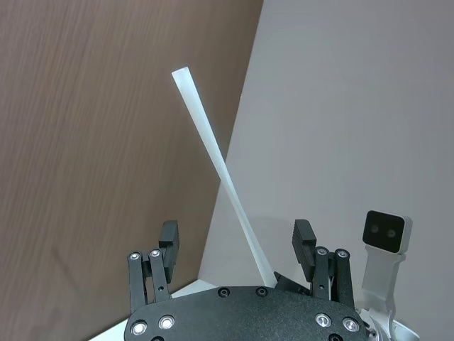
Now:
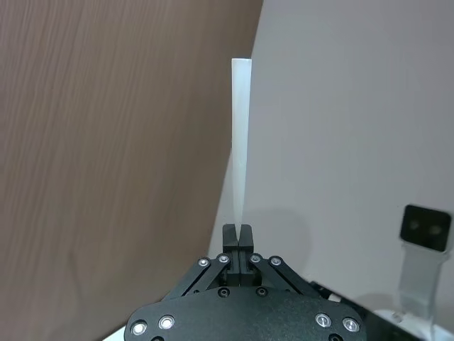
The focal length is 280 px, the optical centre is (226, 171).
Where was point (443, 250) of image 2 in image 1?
[397, 251]
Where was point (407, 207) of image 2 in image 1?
[369, 212]
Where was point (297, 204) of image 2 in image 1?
[288, 212]
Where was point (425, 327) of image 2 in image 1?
[385, 322]
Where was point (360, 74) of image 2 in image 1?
[348, 88]
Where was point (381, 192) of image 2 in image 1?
[367, 201]
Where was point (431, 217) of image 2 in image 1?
[388, 221]
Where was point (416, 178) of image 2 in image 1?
[400, 188]
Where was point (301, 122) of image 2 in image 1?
[292, 133]
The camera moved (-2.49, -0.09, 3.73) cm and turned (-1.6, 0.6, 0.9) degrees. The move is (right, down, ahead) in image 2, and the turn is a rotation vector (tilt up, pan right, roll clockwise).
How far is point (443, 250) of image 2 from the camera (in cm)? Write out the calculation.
Match in image 1: (397, 251)
Lens distortion: small
Without the rotation = (397, 251) rotated by (1.6, -0.6, -0.9) degrees = (393, 240)
Disparity in x = 393 - 443 = -50 px
Pixels from centre = 393 - 226 = 167 px
Depth = (focal length * move right - pixels from centre * move ahead) / disparity = (280 * (-2.49) - 167 * 3.73) / (-50) = (-697.2 - 622.91) / (-50) = -1320.11 / (-50) = 26.4 cm
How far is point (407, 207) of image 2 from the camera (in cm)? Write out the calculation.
Match in image 1: (369, 212)
Lens distortion: small
Without the rotation = (369, 212) rotated by (1.6, -0.6, -0.9) degrees = (365, 202)
Disparity in x = 365 - 407 = -42 px
Pixels from centre = 365 - 226 = 139 px
Depth = (focal length * move right - pixels from centre * move ahead) / disparity = (280 * (-2.49) - 139 * 3.73) / (-42) = (-697.2 - 518.47) / (-42) = -1215.67 / (-42) = 28.9 cm
